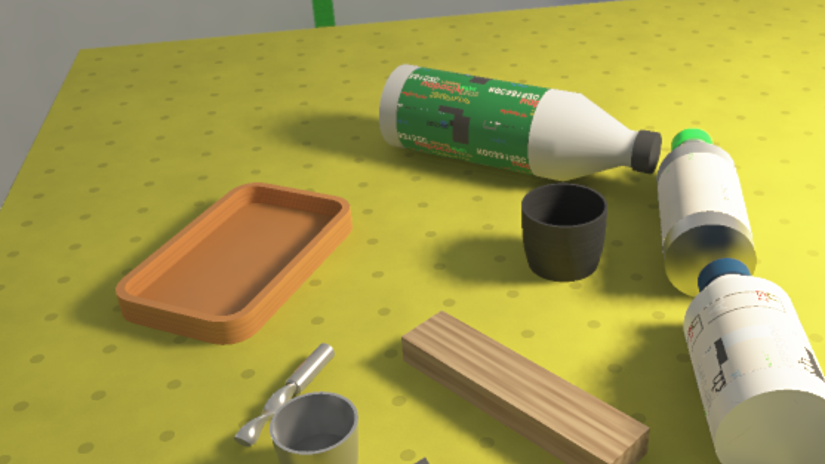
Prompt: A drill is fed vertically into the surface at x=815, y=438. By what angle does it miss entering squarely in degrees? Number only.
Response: 90

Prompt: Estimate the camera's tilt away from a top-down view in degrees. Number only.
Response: 58

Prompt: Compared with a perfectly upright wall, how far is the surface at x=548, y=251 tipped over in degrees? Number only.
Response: 4

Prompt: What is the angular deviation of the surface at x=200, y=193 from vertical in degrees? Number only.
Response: 90

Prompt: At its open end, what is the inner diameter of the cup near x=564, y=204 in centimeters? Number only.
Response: 5.0

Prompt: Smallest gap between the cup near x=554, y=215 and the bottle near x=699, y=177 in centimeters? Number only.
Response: 3.4

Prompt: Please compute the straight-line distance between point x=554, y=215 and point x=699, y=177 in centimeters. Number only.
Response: 9.6

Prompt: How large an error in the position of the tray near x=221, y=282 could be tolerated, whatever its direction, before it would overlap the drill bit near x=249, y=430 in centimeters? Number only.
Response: 4.6

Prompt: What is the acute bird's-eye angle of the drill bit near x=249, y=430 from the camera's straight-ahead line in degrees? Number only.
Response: 31

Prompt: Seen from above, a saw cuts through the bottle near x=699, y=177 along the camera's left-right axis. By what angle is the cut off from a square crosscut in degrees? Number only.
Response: 13

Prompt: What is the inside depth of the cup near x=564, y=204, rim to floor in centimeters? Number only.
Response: 3.9

